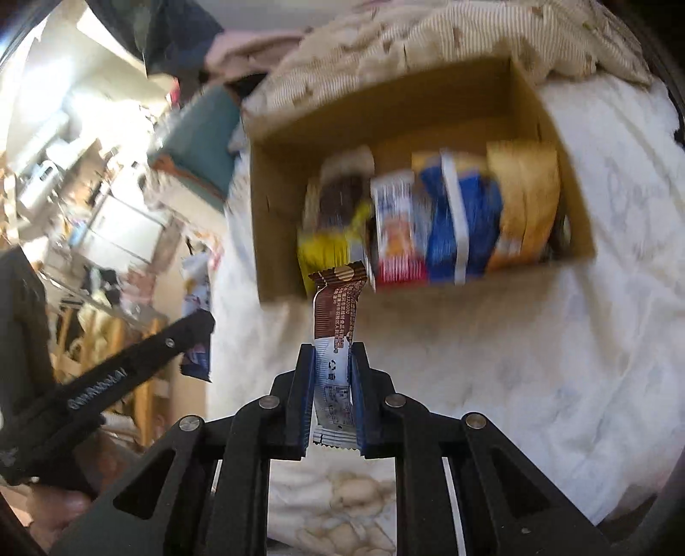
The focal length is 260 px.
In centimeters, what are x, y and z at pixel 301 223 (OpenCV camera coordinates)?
(-3.6, -7.2, 30.8)

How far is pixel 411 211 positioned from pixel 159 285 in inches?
88.60

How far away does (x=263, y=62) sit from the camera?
68.3 centimetres

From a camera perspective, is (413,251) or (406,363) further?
(406,363)

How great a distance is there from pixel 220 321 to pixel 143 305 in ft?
4.760

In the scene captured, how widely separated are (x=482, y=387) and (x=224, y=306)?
15.04 inches

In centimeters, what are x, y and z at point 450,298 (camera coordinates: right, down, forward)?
(11.2, 1.3, 23.3)

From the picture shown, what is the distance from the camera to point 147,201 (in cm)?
77.5

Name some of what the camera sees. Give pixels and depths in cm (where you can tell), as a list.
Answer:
- brown packet (338,300): 12.4 cm
- cardboard box (531,103)
- white sheet (557,342)

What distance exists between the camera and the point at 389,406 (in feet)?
0.243

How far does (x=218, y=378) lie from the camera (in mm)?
349

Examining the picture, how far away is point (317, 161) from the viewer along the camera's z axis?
31.1 centimetres

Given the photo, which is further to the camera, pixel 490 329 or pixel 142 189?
pixel 142 189

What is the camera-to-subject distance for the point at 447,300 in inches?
9.19

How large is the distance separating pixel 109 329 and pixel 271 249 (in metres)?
1.748

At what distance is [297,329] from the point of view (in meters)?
0.308

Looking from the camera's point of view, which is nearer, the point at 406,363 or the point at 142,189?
the point at 406,363

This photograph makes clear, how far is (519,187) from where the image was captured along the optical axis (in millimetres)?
140
